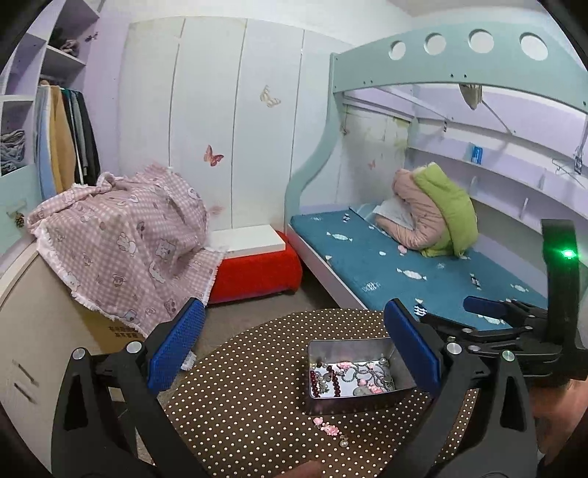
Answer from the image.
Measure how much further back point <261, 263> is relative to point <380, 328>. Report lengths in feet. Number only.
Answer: 2.9
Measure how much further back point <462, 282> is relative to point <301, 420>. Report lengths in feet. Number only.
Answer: 2.4
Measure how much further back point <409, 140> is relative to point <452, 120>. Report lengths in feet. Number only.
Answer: 1.4
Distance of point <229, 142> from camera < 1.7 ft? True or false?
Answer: False
